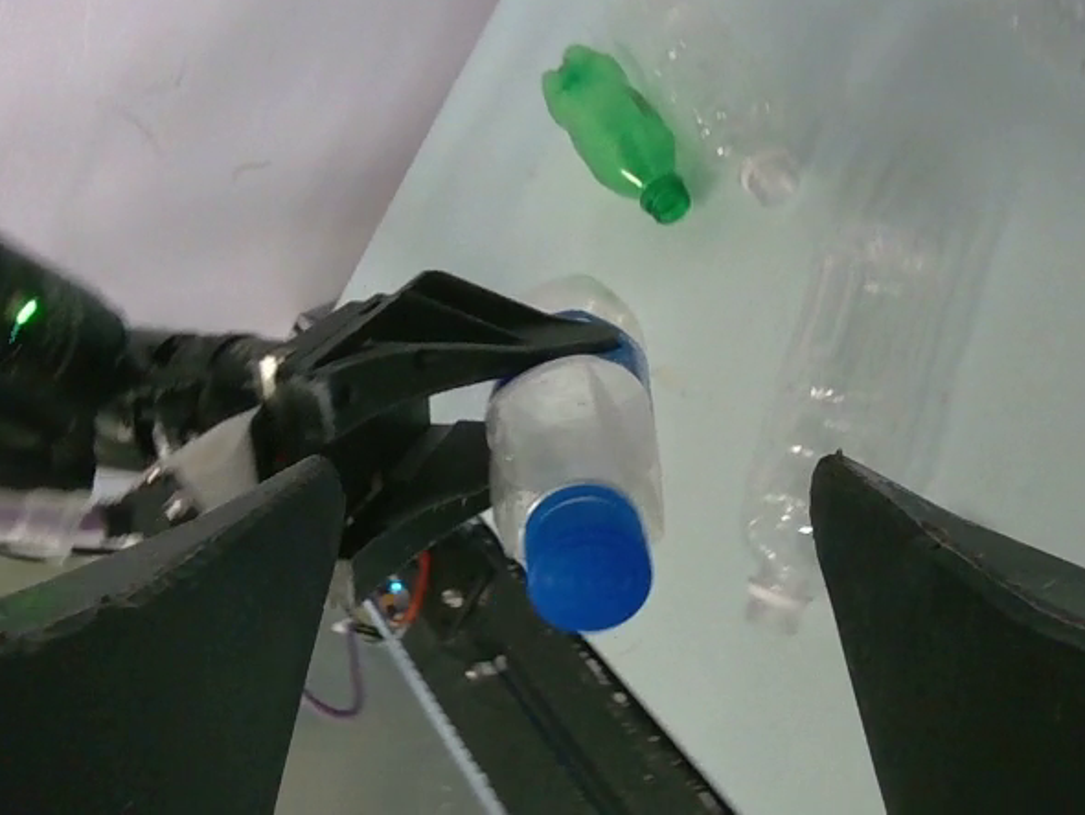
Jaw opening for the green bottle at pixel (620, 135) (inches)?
Close to 2.3 in.
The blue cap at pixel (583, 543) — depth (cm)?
18.1 cm, roughly.
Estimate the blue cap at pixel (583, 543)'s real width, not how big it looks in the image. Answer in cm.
Best guess: 2.9 cm.
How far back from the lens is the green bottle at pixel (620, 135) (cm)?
Close to 53.1 cm.
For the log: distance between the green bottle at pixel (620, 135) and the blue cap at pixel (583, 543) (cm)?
Best guess: 40.3 cm.
